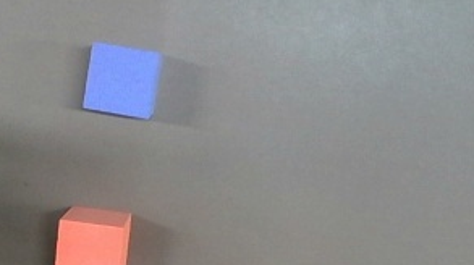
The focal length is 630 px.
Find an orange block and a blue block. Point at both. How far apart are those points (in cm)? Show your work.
Orange block: pixel (93, 248), depth: about 59.4 cm
Blue block: pixel (122, 71), depth: about 56.4 cm
Offset across the image: about 16.5 cm
Depth offset = 59.4 - 56.4 = 3.0 cm
Total distance = sqrt(offset across the image^2 + depth offset^2) = sqrt(16.5^2 + 3.0^2) = 16.8 cm
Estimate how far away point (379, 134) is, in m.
0.62
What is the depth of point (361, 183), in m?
0.63
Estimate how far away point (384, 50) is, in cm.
60.4
